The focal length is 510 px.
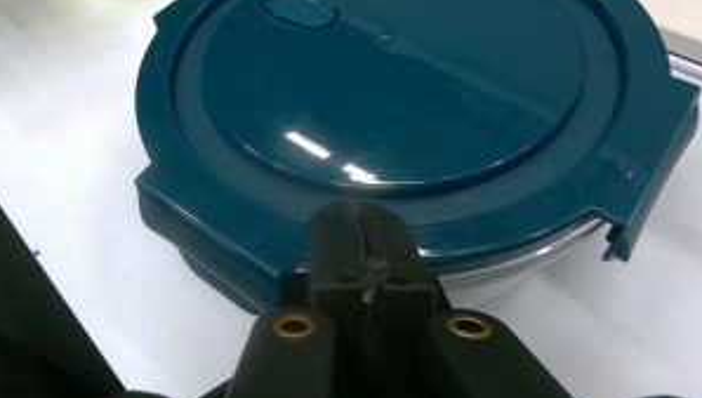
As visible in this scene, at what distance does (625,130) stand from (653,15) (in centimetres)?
15.9

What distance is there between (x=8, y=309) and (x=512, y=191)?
25.9cm

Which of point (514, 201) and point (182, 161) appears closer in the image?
point (514, 201)

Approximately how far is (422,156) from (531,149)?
0.91 inches

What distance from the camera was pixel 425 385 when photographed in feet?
0.23

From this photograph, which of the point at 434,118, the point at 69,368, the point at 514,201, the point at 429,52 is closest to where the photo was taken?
the point at 514,201

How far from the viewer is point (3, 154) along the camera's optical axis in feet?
0.75

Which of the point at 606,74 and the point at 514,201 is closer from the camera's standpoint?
the point at 514,201

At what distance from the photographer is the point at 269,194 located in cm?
11.9

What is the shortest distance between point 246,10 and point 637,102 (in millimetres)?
118

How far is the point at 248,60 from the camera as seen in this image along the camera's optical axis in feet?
0.52

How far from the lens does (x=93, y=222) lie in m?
0.20

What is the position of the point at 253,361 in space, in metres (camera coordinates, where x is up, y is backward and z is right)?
(-0.021, -0.063, -0.012)

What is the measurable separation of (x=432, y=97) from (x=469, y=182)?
0.03m

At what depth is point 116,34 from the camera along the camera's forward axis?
280 mm

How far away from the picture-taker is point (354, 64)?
147 mm

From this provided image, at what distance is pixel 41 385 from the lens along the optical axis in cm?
22.2

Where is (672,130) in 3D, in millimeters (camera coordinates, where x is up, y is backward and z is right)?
(15, -120, 70)

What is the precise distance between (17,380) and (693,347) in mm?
267

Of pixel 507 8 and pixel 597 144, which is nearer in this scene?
pixel 597 144

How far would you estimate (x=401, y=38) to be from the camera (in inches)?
6.07

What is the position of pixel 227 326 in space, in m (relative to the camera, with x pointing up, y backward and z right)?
(-0.044, -0.173, -0.043)

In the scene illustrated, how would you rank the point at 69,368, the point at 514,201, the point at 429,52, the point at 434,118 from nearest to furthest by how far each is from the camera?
the point at 514,201, the point at 434,118, the point at 429,52, the point at 69,368
